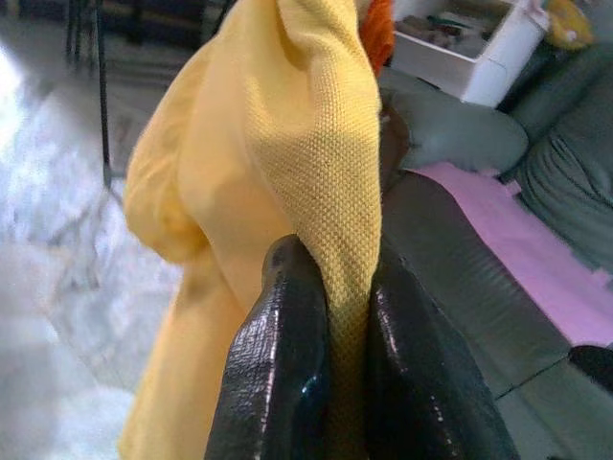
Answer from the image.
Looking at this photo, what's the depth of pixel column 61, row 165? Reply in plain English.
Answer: I'd estimate 1.141 m.
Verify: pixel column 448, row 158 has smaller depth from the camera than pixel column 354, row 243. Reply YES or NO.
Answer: NO
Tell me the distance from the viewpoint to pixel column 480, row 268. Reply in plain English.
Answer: 0.843 m from the camera.
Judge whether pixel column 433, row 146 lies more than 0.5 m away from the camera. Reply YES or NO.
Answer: YES
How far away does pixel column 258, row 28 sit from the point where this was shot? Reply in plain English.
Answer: Close to 0.122 m.
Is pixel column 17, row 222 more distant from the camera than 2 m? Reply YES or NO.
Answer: NO
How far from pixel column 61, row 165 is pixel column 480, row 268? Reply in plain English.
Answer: Looks like 1.174 m.
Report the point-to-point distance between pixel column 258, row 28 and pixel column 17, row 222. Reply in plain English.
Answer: Around 1.078 m, point to point.
